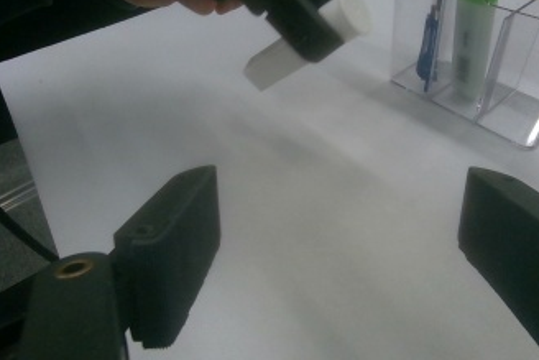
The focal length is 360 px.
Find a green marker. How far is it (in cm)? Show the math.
Location: (477, 23)
Endpoints: (455, 27), (490, 33)
Size in the image = sqrt((490 - 455)^2 + (33 - 27)^2) = 36 px
Physical size: about 2.2 cm
Depth = focal length * physical size / size in the image = 360 * 2.2 / 36 = 22.0 cm
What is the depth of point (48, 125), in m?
0.309
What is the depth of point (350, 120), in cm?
27.8
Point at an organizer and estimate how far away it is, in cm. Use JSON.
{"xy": [508, 86], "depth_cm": 22.2}
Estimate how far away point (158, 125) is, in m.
0.296
